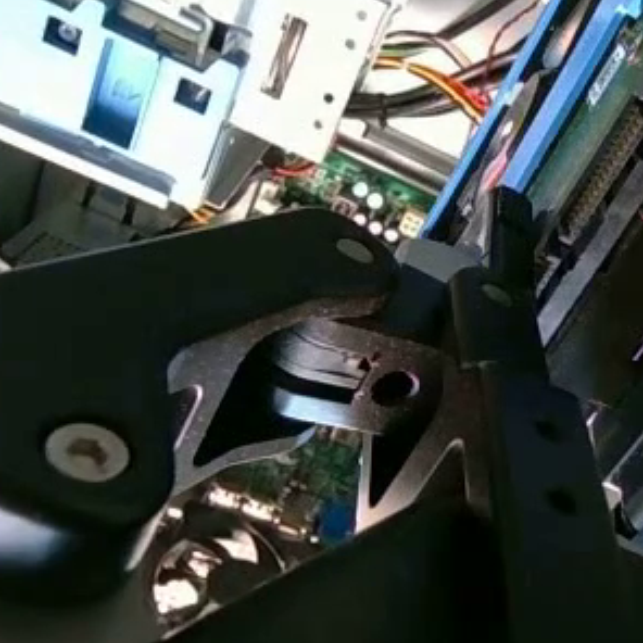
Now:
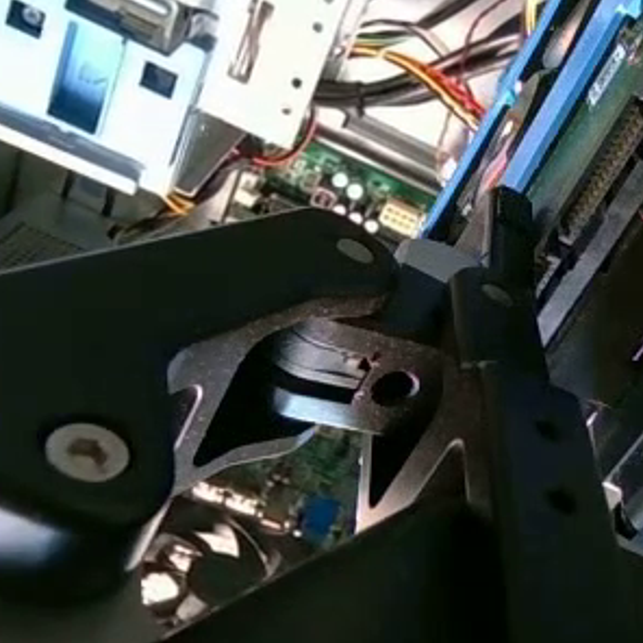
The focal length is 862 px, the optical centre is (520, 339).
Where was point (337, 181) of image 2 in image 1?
[358, 190]
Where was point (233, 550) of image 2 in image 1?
[252, 556]
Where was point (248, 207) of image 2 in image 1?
[267, 215]
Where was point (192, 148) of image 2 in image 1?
[222, 162]
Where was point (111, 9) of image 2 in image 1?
[147, 26]
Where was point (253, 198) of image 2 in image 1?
[273, 208]
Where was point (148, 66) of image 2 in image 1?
[182, 82]
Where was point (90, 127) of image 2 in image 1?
[124, 142]
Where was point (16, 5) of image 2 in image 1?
[53, 22]
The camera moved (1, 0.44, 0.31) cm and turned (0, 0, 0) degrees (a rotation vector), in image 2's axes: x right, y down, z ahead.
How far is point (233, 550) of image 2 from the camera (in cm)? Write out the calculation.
In image 1: (252, 556)
Lens distortion: small
With the camera's turn undone = (252, 556) rotated by (0, 0, 0) degrees = (252, 556)
Parallax in x = 252 - 233 = 19 px
Pixels from centre = 252 - 520 = -268 px
Depth = (focal length * move right - pixels from centre * move ahead) / parallax = (862 * 1 - (-268) * 0.31) / 19 = (862 - (-83.08)) / 19 = 945.08 / 19 = 49.7 cm
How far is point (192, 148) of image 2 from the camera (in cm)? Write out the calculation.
In image 1: (222, 162)
Lens distortion: small
With the camera's turn undone = (222, 162) rotated by (0, 0, 0) degrees = (222, 162)
Parallax in x = 222 - 192 = 30 px
Pixels from centre = 222 - 520 = -298 px
Depth = (focal length * move right - pixels from centre * move ahead) / parallax = (862 * 1 - (-298) * 0.31) / 30 = (862 - (-92.38)) / 30 = 954.38 / 30 = 31.8 cm
